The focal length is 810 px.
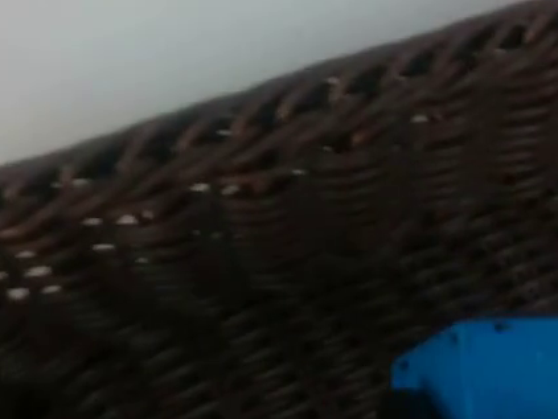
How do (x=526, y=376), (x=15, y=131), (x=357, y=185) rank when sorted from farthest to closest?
(x=15, y=131) > (x=357, y=185) > (x=526, y=376)

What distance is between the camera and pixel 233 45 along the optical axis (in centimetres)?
25.0

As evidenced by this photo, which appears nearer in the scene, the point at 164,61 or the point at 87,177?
the point at 87,177

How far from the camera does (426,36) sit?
0.178 m

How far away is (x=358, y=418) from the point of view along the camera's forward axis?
0.338 feet

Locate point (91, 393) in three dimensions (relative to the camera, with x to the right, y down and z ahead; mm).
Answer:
(-47, 47, 206)

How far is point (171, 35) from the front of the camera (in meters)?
0.250

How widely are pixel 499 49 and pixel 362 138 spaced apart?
0.116ft

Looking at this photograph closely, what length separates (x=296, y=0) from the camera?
0.839 ft

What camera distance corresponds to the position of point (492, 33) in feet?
0.585

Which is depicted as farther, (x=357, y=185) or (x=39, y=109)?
(x=39, y=109)

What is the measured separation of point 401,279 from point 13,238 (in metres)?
0.104

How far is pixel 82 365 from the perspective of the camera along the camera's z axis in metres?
0.206

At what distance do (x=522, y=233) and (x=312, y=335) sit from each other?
65 mm

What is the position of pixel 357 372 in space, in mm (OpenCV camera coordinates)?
(21, 43, 211)

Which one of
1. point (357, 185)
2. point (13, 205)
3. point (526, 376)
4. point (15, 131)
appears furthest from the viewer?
point (15, 131)

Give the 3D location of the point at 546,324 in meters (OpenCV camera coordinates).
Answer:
(0.031, 0.013, 0.095)

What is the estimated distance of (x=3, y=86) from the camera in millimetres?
242

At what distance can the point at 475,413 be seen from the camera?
9.2cm

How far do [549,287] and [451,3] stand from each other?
97mm

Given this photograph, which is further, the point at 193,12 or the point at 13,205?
the point at 193,12

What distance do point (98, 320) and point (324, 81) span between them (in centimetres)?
8.2
